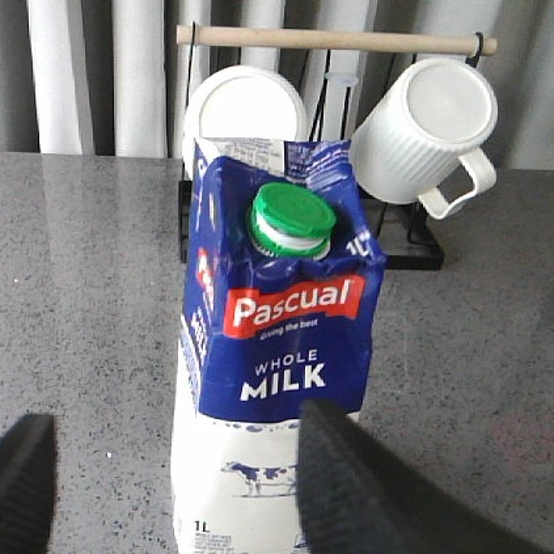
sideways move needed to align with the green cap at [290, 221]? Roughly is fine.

0.04 m right, approximately.

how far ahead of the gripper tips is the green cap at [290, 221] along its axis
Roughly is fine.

0.12 m ahead.

